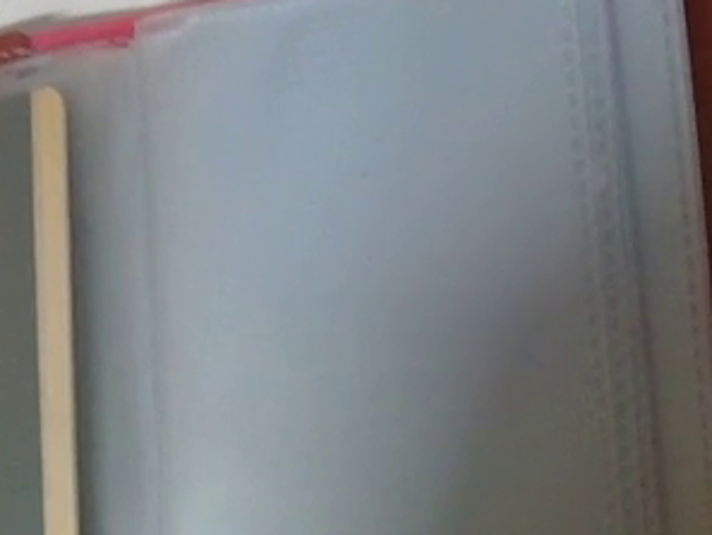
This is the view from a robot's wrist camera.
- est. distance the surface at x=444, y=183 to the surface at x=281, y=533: 44 mm.
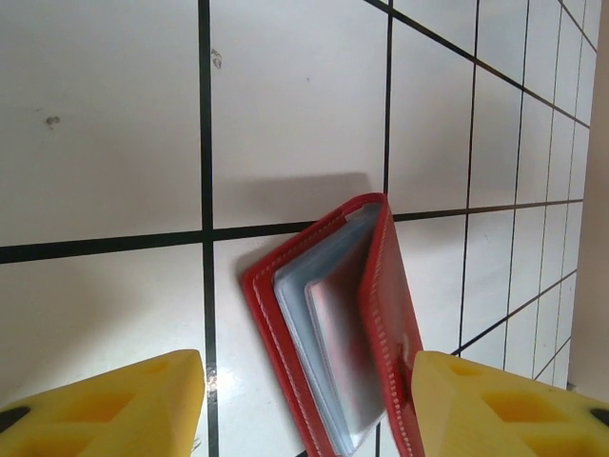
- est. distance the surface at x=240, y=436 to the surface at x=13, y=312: 88 mm.
